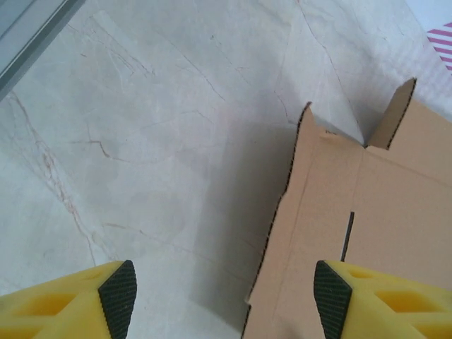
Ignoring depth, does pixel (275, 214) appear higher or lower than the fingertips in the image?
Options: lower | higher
higher
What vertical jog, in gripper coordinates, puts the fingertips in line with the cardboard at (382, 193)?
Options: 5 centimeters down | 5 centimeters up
5 centimeters down
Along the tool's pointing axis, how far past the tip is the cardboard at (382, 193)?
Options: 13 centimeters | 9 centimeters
13 centimeters
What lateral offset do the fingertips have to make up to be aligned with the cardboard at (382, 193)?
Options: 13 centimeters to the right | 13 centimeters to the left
13 centimeters to the right
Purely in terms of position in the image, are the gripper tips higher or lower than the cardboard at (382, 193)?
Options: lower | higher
lower
